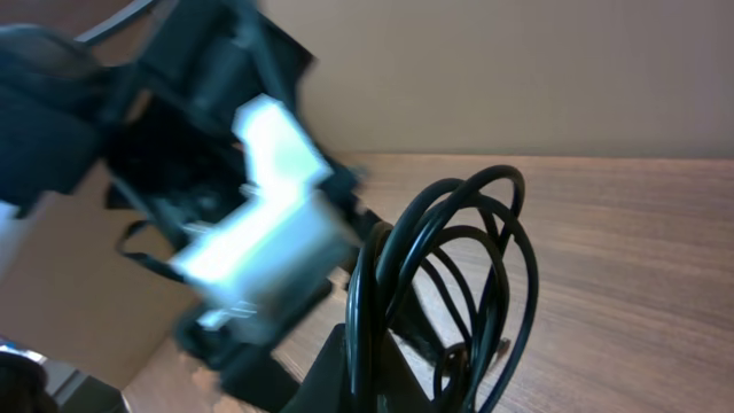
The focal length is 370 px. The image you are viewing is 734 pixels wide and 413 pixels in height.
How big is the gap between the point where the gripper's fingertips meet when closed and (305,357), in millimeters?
584

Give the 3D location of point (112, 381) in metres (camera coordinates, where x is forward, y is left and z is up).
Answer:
(0.851, 0.579, -0.407)

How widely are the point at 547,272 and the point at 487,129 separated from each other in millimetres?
296

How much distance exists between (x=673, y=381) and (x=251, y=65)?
46.1cm

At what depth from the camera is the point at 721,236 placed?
1.363ft

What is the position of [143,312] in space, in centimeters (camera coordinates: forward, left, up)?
(87.3, 51.9, -25.4)

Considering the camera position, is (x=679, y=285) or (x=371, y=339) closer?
(x=371, y=339)

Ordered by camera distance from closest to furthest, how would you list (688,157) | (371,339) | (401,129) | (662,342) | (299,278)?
(371,339), (299,278), (662,342), (688,157), (401,129)

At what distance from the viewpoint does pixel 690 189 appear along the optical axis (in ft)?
1.532

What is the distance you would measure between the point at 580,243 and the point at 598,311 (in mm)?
99

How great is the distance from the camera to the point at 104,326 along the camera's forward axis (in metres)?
0.821

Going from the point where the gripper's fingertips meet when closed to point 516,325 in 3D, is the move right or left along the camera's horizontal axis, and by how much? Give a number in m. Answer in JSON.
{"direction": "right", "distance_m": 0.196}

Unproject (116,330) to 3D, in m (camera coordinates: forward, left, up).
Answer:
(0.839, 0.563, -0.286)

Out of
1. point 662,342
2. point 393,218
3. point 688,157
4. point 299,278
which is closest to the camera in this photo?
point 299,278

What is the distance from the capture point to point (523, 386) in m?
0.423

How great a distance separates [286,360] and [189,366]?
0.930 feet

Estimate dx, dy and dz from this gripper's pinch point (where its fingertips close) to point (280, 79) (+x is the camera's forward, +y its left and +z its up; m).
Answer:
(0.076, 0.038, 0.093)

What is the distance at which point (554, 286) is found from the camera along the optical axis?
1.574 feet

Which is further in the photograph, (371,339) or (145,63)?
(145,63)

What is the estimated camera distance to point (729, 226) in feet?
1.369

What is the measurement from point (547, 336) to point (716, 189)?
275mm

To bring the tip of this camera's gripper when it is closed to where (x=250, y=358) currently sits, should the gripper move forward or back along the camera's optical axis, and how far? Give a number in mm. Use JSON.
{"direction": "forward", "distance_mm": 47}

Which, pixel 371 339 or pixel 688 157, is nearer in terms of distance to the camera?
pixel 371 339

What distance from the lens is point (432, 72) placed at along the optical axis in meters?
0.651

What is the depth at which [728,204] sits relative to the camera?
17.06 inches

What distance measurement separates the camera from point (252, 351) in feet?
0.473

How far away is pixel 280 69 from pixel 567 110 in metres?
0.531
